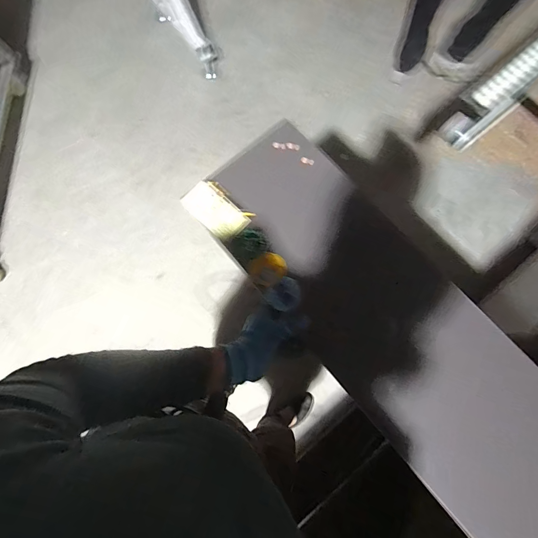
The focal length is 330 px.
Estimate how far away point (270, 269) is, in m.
0.521
